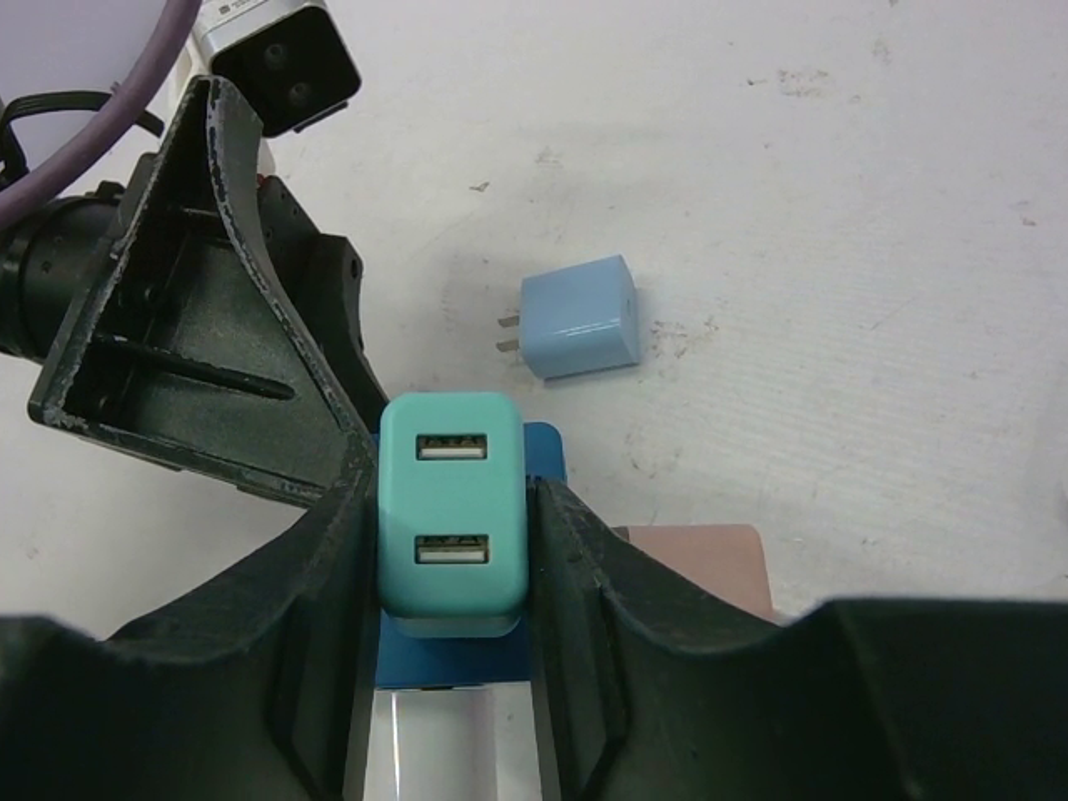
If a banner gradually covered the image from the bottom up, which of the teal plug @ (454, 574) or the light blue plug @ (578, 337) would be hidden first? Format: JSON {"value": "the teal plug"}
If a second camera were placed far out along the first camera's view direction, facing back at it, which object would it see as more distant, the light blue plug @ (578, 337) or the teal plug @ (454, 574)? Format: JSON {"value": "the teal plug"}
